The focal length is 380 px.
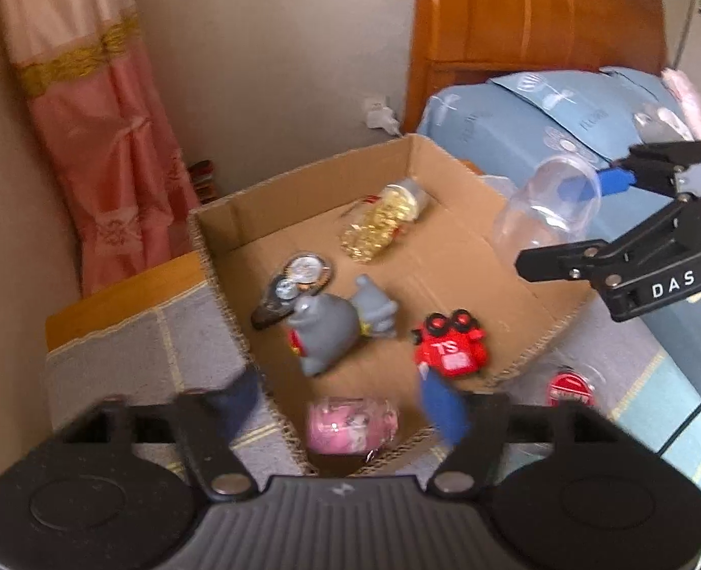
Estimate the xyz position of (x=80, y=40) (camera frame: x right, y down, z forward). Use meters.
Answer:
(-0.373, -0.339, 0.340)

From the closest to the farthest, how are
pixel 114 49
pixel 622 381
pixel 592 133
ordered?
pixel 622 381 → pixel 114 49 → pixel 592 133

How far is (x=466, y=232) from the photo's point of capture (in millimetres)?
367

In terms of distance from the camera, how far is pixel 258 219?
13.42 inches

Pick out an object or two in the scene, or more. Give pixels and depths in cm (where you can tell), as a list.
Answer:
- red lid (570, 389)
- pink toy bottle (352, 424): 21.1 cm
- grey toy (326, 333): 24.0 cm
- red toy car (451, 350): 25.5 cm
- cardboard box (296, 186): 34.0 cm

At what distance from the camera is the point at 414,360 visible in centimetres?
28.1

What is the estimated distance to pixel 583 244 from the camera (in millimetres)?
151

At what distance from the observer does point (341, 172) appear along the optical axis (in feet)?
1.177

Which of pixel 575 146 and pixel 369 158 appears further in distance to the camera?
pixel 575 146

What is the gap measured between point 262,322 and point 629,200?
78.8 centimetres

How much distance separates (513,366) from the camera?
0.689ft

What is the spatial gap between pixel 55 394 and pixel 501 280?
421 mm

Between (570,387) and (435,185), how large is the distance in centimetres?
24.5

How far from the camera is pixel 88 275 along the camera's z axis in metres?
0.559

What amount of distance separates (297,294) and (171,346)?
0.118 meters

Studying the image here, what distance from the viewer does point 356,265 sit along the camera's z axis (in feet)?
1.110

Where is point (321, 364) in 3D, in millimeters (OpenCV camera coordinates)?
(-20, 54, 253)

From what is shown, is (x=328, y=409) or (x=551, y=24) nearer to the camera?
(x=328, y=409)
